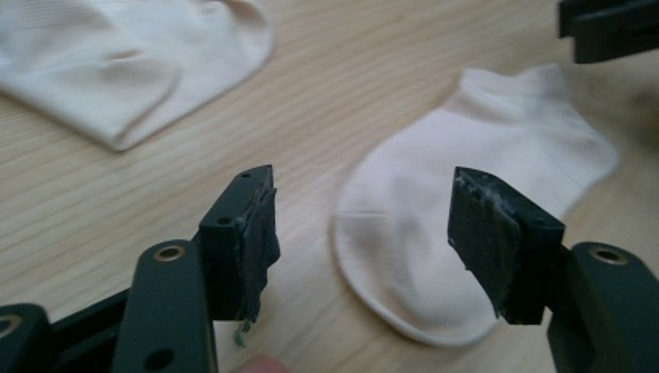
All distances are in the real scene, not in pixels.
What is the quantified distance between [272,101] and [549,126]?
15.7 cm

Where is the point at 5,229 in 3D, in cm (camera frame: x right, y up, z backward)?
(-10.7, -1.4, -11.1)

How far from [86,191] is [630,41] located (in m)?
0.250

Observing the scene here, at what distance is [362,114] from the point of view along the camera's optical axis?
17.4 centimetres

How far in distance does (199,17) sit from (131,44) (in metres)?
0.037

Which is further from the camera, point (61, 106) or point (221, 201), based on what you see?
point (61, 106)

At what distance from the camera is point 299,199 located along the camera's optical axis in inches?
5.43

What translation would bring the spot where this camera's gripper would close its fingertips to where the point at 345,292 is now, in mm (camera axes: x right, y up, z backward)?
(-4, -30, -6)

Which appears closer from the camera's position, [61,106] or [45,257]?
[45,257]

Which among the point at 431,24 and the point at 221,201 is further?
the point at 431,24

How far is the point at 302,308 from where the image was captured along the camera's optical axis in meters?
0.113

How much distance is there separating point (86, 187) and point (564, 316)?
0.150 m

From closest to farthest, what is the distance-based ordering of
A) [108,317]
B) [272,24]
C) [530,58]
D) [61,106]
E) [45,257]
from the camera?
[108,317] < [45,257] < [61,106] < [272,24] < [530,58]

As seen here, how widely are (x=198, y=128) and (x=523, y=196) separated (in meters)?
0.129

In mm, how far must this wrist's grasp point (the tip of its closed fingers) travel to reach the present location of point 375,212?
27

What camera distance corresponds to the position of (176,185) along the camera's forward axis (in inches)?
5.16

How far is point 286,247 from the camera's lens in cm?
12.5

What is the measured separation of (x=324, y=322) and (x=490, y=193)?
67 mm

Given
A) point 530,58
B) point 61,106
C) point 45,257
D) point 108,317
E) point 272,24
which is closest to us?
point 108,317

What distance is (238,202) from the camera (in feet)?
0.247

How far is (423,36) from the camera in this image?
23.1cm

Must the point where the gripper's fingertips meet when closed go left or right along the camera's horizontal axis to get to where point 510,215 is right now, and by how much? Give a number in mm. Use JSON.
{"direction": "right", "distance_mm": 30}

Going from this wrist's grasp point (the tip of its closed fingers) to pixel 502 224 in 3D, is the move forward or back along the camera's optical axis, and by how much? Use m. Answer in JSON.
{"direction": "back", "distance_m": 0.039}

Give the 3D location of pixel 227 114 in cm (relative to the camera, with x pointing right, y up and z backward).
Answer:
(-4.8, 3.4, -15.7)

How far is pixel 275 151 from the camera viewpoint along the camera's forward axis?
150 mm

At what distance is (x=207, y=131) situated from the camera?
14.9 centimetres

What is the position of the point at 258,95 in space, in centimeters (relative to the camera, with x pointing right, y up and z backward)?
(-3.5, 4.6, -16.8)
